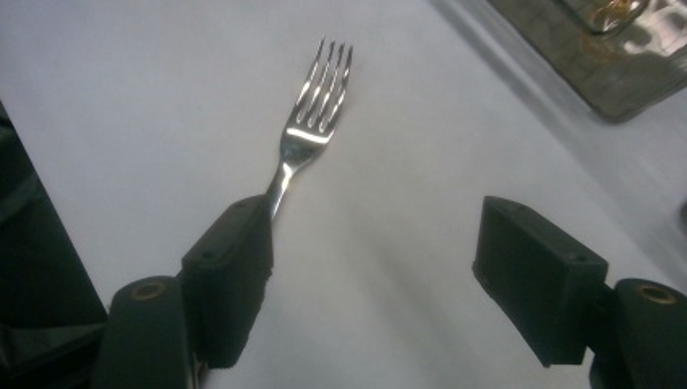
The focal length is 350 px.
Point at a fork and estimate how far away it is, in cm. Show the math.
Position in the image: (311, 123)
Opposite edges: (287, 123), (330, 140)
Apparent size = sqrt((330 - 287)^2 + (140 - 123)^2) = 46 px
Real size: about 2.4 cm
Depth = focal length * real size / apparent size = 350 * 2.4 / 46 = 18.3 cm
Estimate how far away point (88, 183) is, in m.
0.179
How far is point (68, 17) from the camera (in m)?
0.203
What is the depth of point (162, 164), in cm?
18.0
